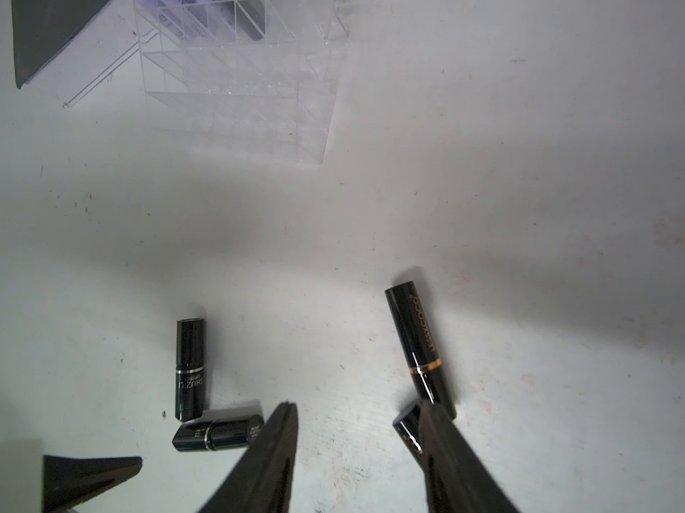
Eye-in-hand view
Query: Estimate how far from the lens point <676, 399> is.
Result: 5.5 inches
Query: Please tell me the depth of the gold-banded tube seen at <420, 346> as seen from the camera.
Result: 6.7 inches
Query: For this image, determine the depth of point <201, 375>.
Result: 9.8 inches
Query: I want to know how far point <166, 384> is from the camera.
Result: 10.7 inches
Query: How far away does point <656, 249> sit from the point where this was shot?
Result: 5.8 inches
Query: How far are the gold-banded tube seen at <420, 346> and point <86, 295> from each other?
Result: 14.1 inches
Query: How far is point <415, 58> to point <656, 249>?
Result: 7.1 inches
Query: Nearer to camera: point <86, 295>, or point <415, 58>?
Result: point <415, 58>
